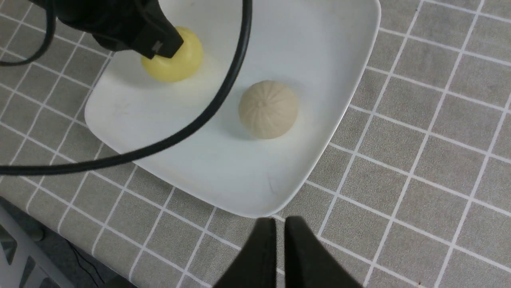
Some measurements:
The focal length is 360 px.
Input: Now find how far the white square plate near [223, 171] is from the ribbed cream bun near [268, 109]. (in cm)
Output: 7.8 cm
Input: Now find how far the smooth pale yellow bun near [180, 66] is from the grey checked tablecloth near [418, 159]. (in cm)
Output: 22.8 cm
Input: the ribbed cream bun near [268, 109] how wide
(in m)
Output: 0.054 m
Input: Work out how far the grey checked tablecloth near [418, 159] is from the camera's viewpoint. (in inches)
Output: 12.0 in
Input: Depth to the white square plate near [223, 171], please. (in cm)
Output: 34.0 cm
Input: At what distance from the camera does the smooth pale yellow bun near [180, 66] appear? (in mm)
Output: 340 mm
